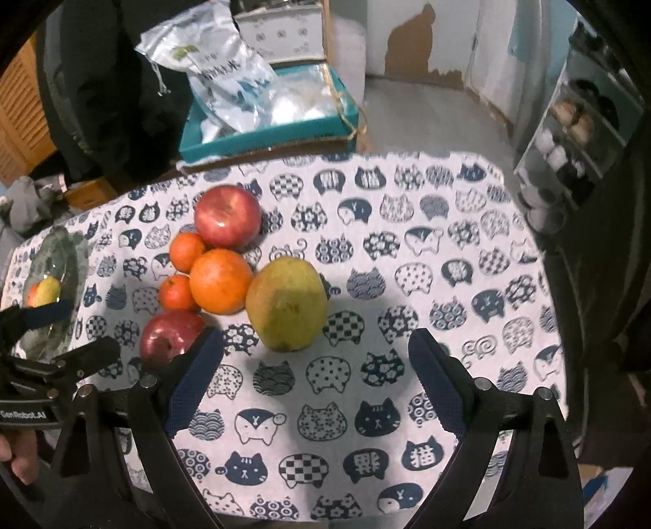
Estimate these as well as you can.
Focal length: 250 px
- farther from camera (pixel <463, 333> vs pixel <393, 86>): pixel <393, 86>
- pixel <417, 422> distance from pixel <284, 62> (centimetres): 78.0
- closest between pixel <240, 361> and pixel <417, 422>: pixel <417, 422>
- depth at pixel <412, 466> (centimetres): 15.3
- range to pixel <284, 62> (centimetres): 51.4
